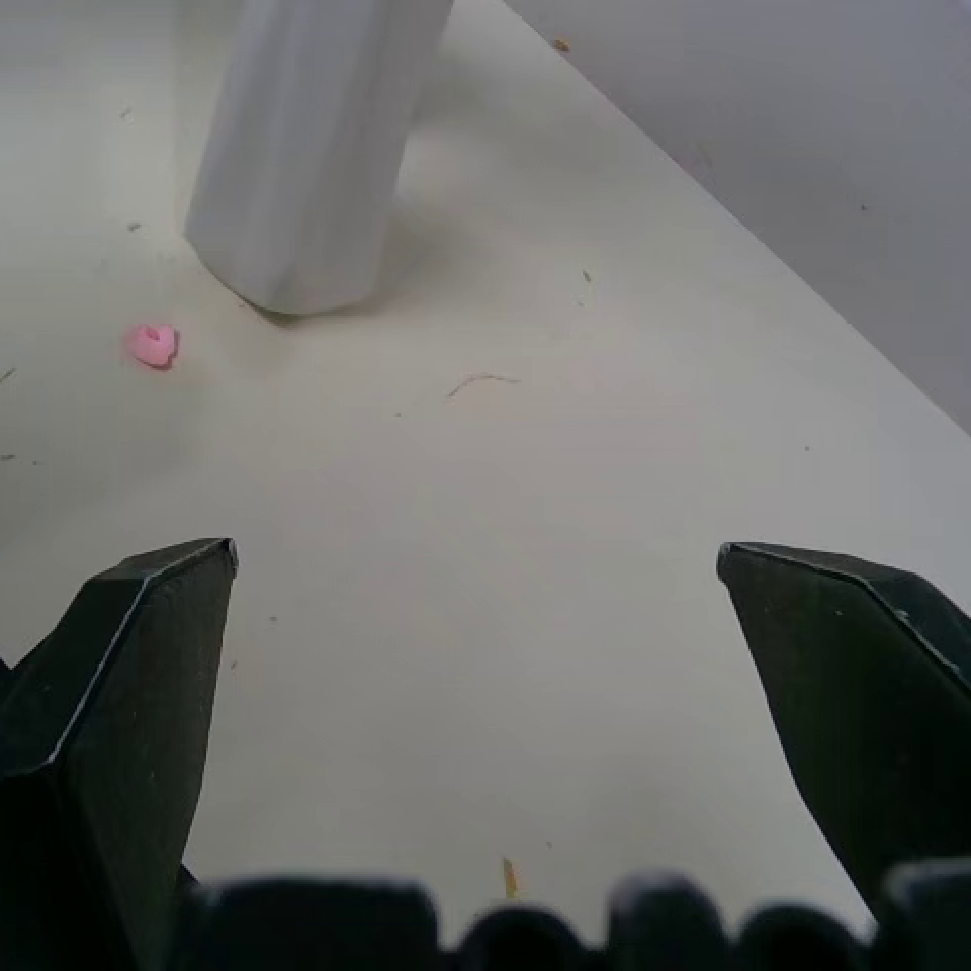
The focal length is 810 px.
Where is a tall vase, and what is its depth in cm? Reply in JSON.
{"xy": [308, 140], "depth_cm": 24.4}
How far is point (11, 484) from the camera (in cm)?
24.8
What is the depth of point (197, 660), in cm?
8.9
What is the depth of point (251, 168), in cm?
25.8
